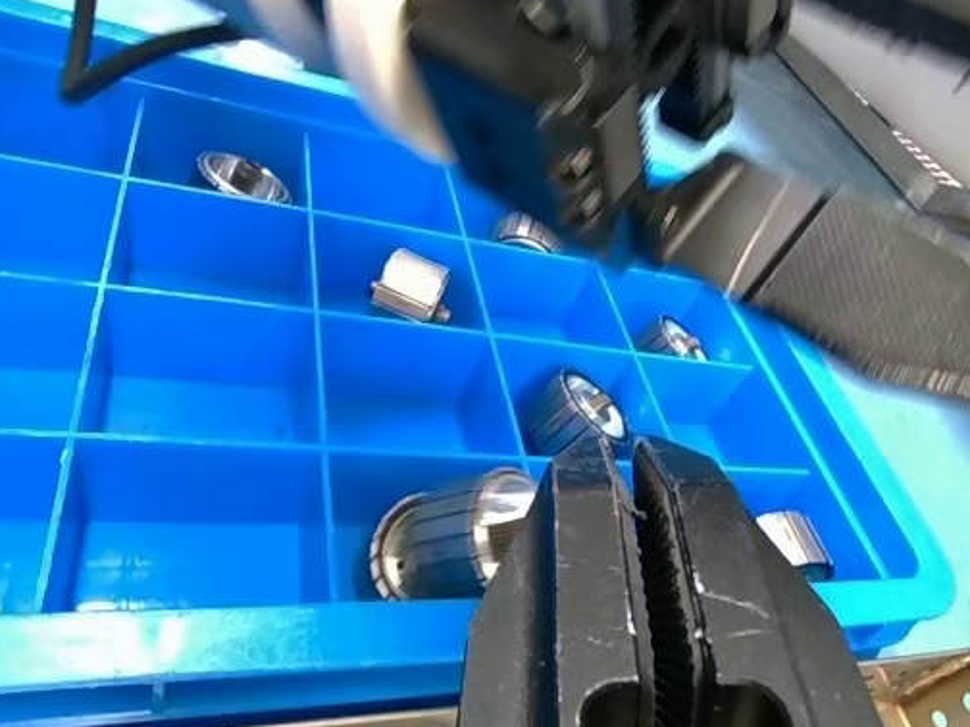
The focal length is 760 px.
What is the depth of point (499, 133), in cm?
9.8
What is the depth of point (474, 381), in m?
0.252
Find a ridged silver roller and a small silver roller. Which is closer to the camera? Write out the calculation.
Ridged silver roller: at (572, 408), depth ≈ 24.7 cm
Small silver roller: at (666, 335), depth ≈ 29.7 cm
Comparison: 24.7 < 29.7
Answer: ridged silver roller
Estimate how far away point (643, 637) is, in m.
0.063
